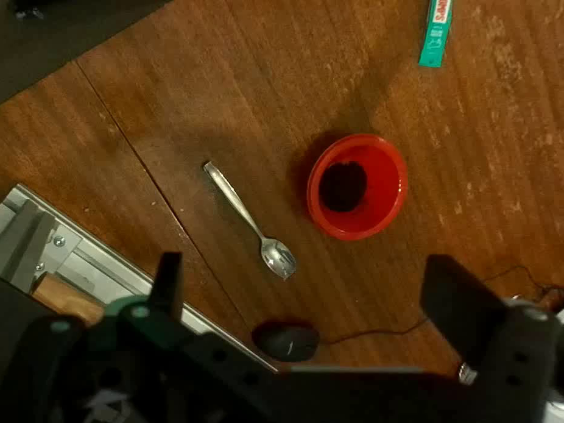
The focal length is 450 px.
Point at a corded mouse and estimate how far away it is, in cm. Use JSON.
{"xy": [287, 340], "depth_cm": 68.0}
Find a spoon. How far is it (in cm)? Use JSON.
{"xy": [276, 255], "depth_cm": 65.2}
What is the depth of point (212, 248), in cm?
64.4
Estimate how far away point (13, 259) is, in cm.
36.8
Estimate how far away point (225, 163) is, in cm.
61.6
